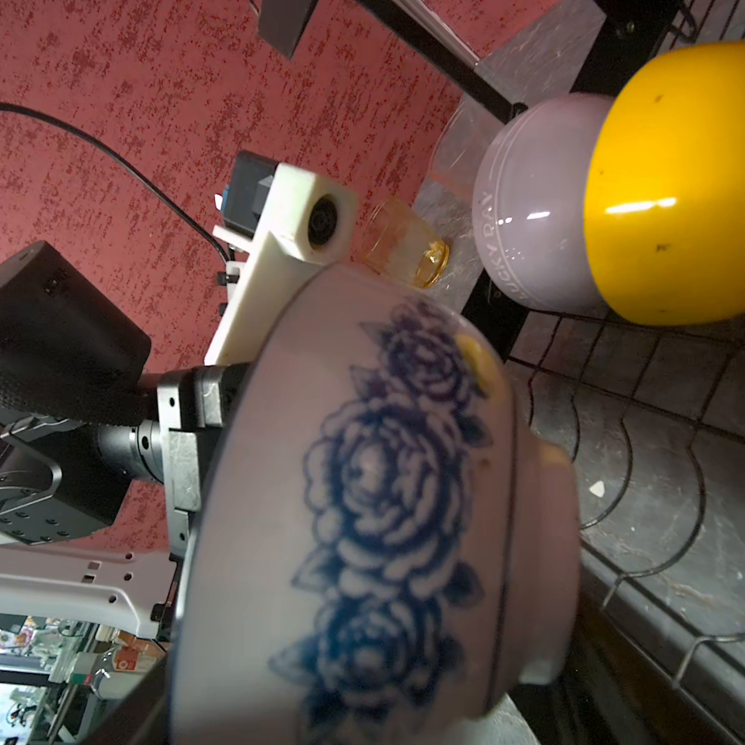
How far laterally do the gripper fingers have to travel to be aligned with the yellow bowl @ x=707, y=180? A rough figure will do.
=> 110 mm to the right
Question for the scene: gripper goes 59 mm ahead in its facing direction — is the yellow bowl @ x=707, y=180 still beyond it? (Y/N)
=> Y
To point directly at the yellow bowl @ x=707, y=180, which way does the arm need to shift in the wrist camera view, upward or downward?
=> up
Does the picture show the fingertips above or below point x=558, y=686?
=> above
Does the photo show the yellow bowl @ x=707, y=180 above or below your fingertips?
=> above
